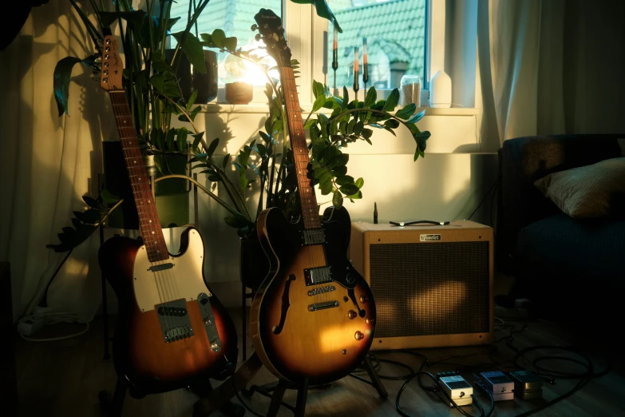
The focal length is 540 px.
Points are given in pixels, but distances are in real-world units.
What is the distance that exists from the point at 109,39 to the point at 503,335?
61.6 inches

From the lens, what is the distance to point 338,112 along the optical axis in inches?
65.0

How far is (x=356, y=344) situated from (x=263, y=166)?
2.20 ft

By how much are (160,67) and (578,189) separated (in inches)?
52.8

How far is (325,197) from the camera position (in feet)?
7.24

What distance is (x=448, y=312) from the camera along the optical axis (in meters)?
1.77

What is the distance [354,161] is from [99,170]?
0.98 metres

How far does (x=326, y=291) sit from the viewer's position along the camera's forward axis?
1.31m

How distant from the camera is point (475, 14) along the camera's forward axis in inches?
95.3

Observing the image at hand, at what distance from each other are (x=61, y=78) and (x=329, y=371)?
113 cm

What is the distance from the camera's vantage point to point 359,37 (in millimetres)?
2480

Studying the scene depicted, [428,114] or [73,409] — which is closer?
[73,409]

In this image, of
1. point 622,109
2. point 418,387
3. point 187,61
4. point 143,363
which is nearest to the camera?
point 143,363

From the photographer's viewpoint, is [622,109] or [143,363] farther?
[622,109]

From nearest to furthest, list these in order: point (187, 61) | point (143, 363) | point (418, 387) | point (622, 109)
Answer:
1. point (143, 363)
2. point (418, 387)
3. point (187, 61)
4. point (622, 109)

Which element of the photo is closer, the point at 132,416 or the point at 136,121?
the point at 132,416

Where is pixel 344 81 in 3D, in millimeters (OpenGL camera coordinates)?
(144, 576, -2455)

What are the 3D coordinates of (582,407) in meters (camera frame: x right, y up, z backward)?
(0.67, -0.49, -1.35)

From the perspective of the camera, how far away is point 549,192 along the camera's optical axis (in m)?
1.91

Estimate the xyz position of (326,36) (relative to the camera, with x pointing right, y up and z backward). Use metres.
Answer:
(0.06, 0.74, -2.34)

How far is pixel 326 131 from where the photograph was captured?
163cm

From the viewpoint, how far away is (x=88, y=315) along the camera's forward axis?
2035 mm

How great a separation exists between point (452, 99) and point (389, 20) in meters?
0.47
